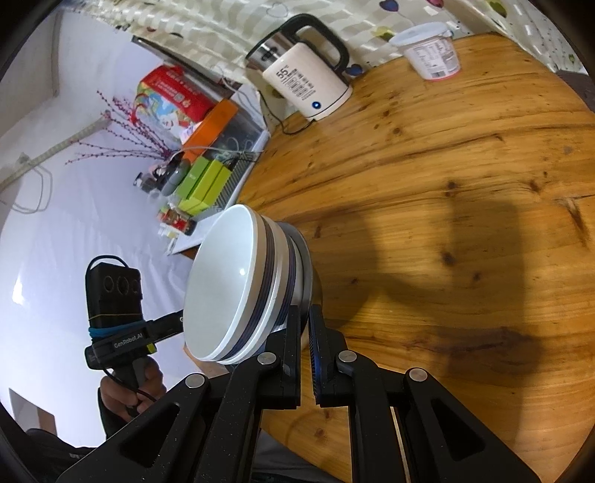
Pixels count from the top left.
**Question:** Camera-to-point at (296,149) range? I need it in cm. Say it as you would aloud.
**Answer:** Forty-eight centimetres

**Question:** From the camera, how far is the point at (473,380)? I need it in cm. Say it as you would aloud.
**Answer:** Ten centimetres

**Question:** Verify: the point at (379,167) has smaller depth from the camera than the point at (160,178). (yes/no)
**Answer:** Yes

